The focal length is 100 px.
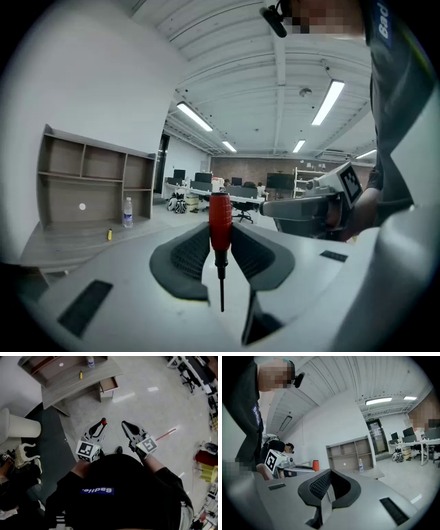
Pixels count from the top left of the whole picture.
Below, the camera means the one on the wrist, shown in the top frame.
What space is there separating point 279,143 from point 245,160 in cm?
182.0

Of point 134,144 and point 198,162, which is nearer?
point 134,144

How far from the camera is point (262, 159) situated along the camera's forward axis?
4789 millimetres

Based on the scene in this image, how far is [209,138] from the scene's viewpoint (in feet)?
13.83

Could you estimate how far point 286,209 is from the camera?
0.13 meters

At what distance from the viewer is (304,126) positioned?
2334mm

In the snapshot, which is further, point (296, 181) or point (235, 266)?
point (296, 181)

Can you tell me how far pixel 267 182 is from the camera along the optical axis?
455.1 cm

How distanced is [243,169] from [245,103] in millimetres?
3428

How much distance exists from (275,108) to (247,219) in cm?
299.1

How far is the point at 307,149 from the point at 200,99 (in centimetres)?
468.6

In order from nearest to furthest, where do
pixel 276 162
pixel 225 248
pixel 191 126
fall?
1. pixel 225 248
2. pixel 191 126
3. pixel 276 162

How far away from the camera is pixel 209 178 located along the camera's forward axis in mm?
3012

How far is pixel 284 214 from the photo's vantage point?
0.431 feet

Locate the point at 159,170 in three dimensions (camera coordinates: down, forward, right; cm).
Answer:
(-13.0, 361.5, -233.6)

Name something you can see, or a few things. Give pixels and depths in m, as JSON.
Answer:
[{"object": "screwdriver", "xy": [220, 235], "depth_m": 0.095}]

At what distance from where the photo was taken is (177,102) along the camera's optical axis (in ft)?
6.09

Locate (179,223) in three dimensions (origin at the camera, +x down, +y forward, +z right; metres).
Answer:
(1.191, 2.245, -0.989)
